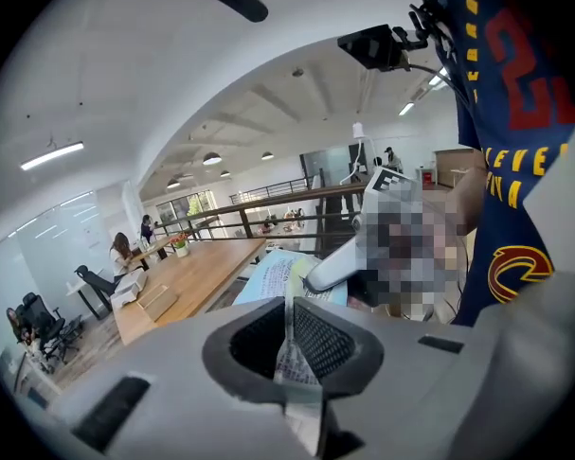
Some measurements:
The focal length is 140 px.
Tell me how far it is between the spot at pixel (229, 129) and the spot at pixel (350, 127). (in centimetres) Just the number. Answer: 471
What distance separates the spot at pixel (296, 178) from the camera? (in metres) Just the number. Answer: 6.65
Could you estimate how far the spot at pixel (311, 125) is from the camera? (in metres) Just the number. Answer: 5.09
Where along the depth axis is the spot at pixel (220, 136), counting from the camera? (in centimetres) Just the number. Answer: 435
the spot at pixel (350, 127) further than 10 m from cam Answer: nope
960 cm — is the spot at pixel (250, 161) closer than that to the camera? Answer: yep
